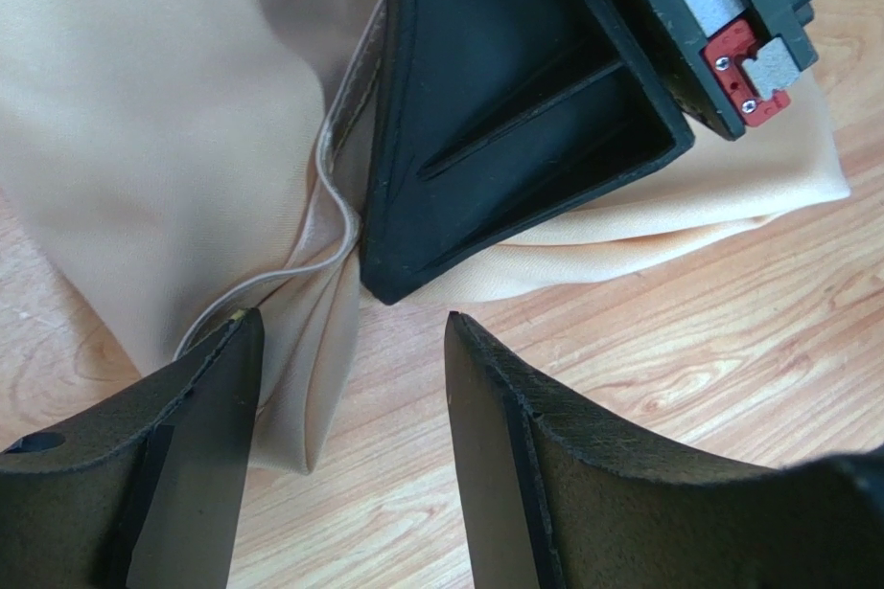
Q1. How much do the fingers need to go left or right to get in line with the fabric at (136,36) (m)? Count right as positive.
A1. -0.052

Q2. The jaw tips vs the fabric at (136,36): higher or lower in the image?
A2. lower

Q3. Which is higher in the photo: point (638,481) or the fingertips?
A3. the fingertips

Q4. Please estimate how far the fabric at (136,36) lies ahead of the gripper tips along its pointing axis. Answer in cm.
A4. 5.3

